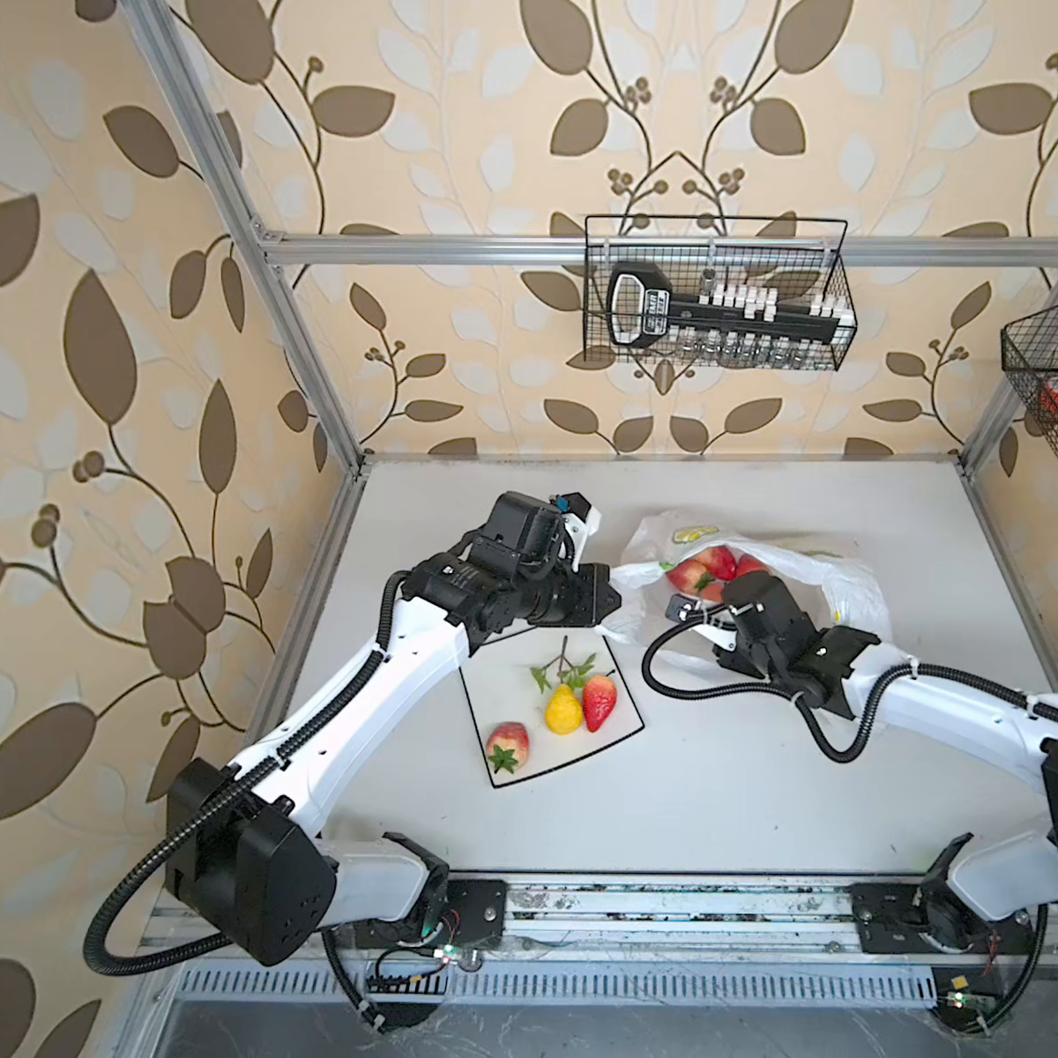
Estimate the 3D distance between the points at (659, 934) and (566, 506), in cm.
50.2
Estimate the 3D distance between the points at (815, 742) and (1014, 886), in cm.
20.6
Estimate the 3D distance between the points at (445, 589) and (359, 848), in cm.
25.0
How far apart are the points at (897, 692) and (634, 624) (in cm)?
32.7
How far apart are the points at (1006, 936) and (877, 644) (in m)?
0.427
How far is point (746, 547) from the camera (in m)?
0.761
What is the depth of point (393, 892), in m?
0.633
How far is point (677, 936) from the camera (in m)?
0.743
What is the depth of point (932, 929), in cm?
71.7
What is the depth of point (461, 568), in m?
0.561
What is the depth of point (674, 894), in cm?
77.1
